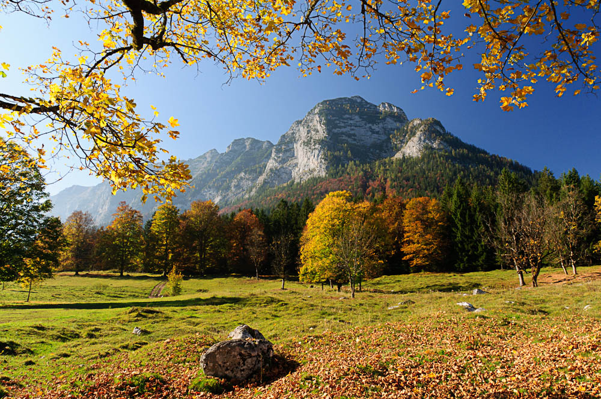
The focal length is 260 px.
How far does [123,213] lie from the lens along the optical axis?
46125 millimetres

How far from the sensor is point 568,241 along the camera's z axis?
3183 cm

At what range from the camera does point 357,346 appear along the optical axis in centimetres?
862

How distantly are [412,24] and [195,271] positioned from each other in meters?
51.1

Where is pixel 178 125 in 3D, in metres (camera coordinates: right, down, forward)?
(-1.73, -1.05, 3.61)

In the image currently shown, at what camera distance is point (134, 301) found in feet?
77.8

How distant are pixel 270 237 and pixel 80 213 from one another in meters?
40.6

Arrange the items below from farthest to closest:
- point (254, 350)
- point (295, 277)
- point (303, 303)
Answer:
point (295, 277), point (303, 303), point (254, 350)

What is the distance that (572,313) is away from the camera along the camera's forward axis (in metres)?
10.9

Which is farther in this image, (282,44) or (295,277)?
(295,277)

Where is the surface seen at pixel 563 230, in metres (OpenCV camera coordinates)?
(30.19, 3.55, 29.30)

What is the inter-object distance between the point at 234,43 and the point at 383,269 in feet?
148

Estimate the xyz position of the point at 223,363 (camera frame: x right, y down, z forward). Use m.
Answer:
(-2.15, 4.59, 7.12)

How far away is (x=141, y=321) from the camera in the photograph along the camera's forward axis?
1469cm

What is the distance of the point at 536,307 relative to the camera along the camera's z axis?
12.5m

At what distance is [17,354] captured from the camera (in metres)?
9.20

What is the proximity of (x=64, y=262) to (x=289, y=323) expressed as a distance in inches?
2099

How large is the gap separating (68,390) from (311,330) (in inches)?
333

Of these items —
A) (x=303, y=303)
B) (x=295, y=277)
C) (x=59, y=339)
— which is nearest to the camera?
(x=59, y=339)

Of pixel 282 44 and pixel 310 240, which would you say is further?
pixel 310 240

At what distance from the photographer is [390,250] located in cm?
4369

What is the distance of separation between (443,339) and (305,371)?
15.7 feet

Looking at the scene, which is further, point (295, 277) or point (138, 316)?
point (295, 277)
